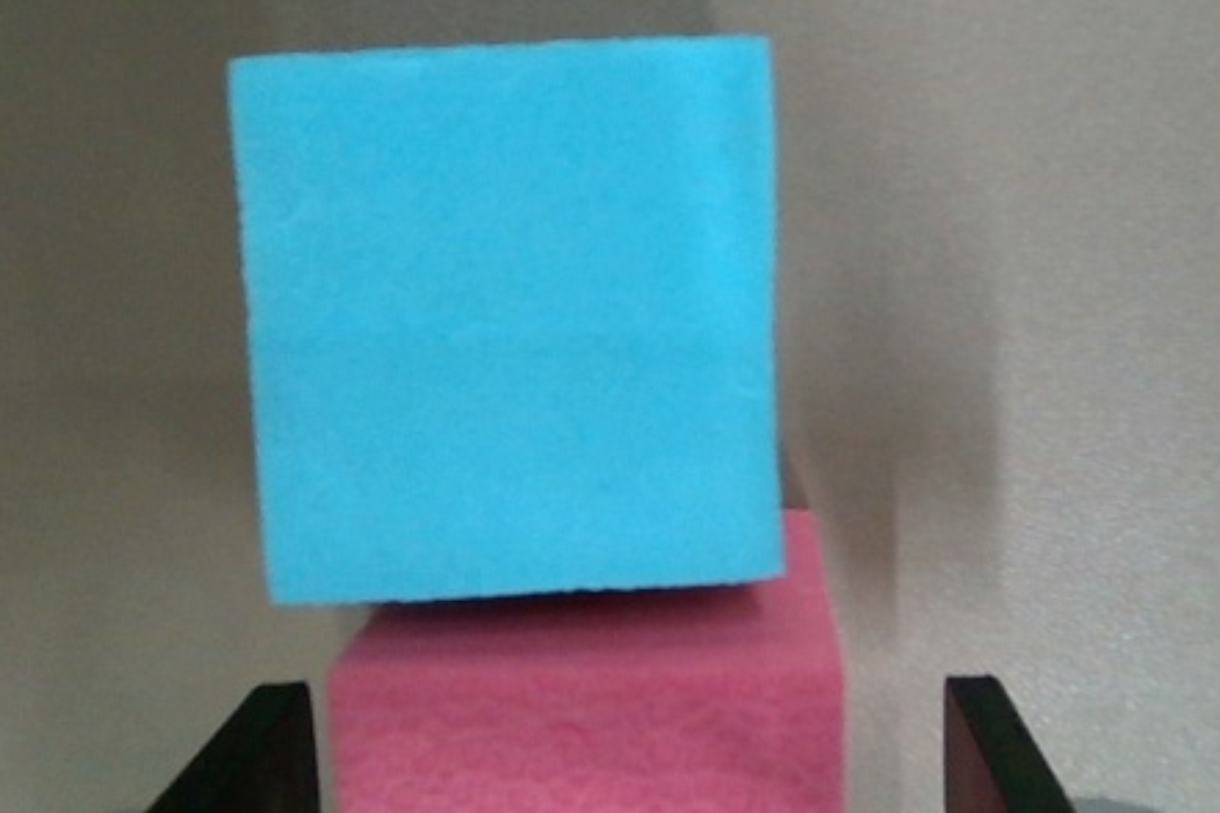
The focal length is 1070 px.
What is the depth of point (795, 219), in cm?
17.4
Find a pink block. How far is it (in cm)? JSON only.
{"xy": [582, 778], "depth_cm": 11.9}
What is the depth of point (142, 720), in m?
0.19
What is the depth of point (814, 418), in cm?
17.6
